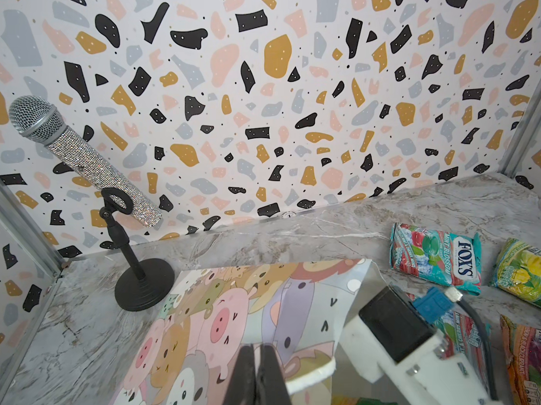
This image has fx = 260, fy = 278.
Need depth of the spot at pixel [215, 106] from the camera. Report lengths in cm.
51.4
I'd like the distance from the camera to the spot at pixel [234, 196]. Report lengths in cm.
62.9
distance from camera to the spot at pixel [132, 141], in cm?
50.9
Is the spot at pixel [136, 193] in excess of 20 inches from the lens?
No.
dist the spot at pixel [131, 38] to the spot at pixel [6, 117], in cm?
25.7
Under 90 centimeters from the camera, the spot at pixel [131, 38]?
Yes.
